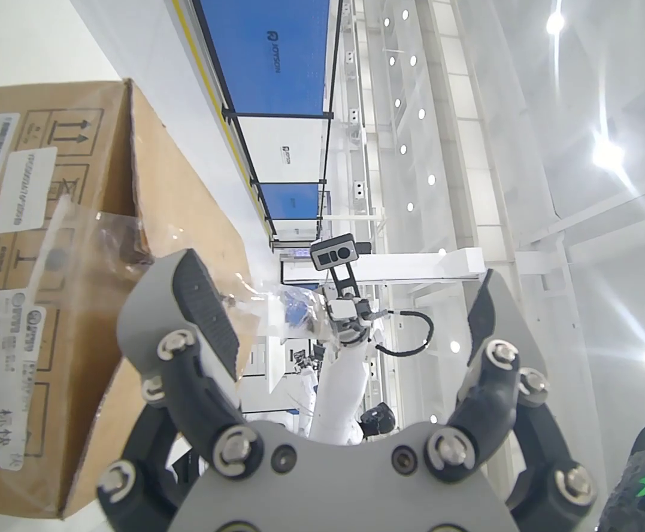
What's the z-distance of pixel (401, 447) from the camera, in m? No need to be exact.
~0.06 m

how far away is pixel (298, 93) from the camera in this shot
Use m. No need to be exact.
~2.74 m

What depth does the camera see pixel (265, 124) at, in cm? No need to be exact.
~315 cm

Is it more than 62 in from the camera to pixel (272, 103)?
yep

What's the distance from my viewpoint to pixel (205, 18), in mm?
~2035 mm

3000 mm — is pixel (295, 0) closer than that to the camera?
yep

